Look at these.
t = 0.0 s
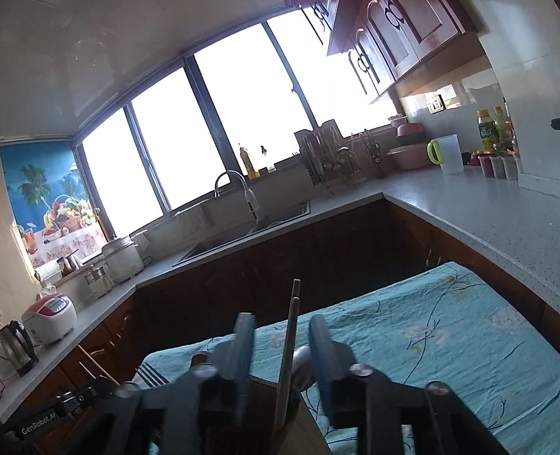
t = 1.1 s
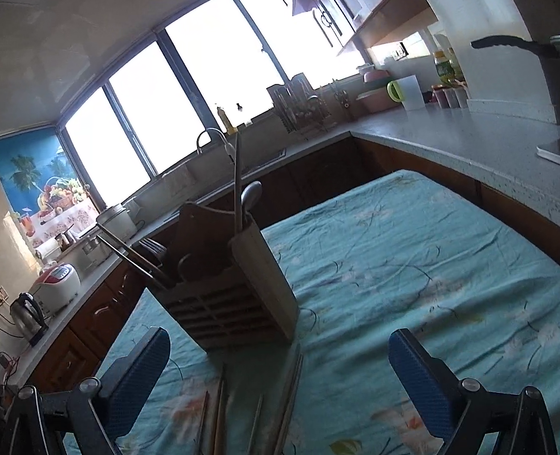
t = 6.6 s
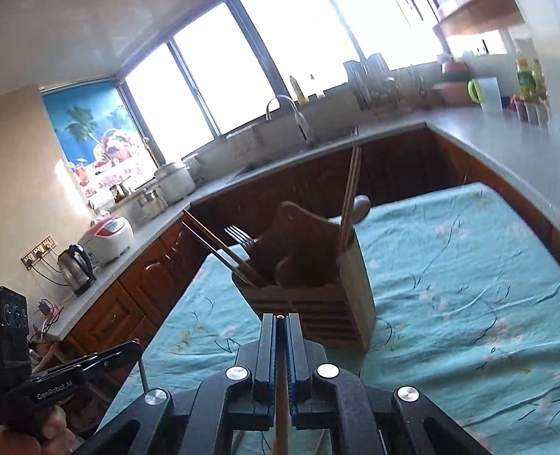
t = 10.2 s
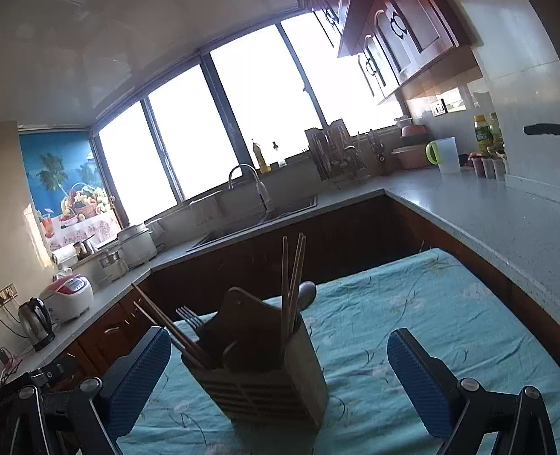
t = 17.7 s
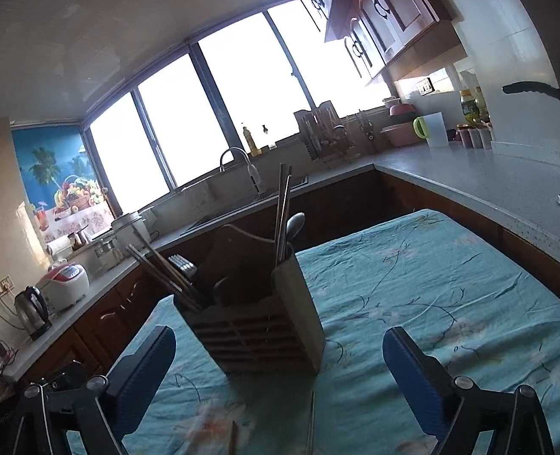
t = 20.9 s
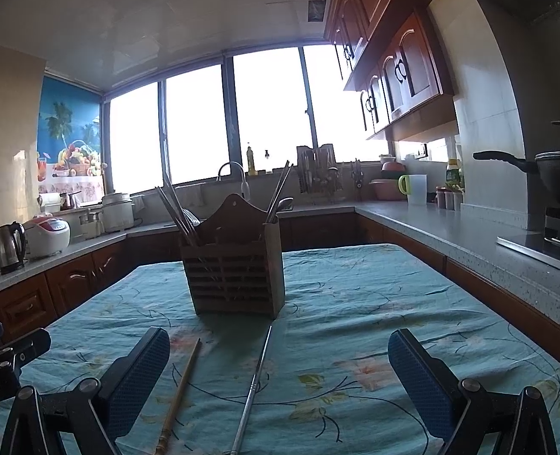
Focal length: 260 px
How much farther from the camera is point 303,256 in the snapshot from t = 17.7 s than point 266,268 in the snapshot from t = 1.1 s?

1 foot

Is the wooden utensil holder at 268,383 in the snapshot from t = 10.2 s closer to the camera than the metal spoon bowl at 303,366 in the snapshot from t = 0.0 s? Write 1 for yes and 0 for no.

0

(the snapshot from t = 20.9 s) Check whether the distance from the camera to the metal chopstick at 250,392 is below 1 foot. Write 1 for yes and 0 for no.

1

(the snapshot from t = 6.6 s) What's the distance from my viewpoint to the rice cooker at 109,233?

about 4 feet

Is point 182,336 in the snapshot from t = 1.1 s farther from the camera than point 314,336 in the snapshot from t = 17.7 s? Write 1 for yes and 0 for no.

1

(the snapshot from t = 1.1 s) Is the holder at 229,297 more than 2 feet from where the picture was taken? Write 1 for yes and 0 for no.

0

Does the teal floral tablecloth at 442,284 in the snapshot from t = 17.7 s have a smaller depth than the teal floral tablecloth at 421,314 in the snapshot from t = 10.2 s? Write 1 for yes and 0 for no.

1

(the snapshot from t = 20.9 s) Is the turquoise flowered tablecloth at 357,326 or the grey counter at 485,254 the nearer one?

the turquoise flowered tablecloth

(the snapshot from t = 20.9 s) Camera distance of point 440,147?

about 4 feet

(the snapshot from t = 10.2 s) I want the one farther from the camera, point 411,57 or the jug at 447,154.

the jug at 447,154

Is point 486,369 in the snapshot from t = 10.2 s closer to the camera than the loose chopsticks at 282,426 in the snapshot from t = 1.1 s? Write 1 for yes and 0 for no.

0

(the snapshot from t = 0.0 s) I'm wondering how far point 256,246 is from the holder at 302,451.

about 4 feet

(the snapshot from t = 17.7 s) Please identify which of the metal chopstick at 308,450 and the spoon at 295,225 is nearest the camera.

the metal chopstick

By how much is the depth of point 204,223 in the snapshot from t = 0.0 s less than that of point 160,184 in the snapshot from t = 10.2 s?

1 foot

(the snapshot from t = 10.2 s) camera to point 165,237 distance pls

about 7 feet

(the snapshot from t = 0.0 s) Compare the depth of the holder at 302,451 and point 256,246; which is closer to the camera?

the holder at 302,451

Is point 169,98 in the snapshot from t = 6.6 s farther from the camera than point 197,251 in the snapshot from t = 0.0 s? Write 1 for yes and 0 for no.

1

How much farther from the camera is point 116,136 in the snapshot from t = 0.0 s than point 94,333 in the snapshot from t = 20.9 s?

5 feet

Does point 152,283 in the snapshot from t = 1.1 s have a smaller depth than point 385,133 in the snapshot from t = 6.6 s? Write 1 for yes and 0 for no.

1

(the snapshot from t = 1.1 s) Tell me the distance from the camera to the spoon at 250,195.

about 1 foot

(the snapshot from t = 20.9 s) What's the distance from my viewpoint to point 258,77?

about 7 feet

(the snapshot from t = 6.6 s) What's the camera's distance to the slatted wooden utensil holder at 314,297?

about 1 foot

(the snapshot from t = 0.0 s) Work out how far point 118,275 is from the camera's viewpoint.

about 5 feet

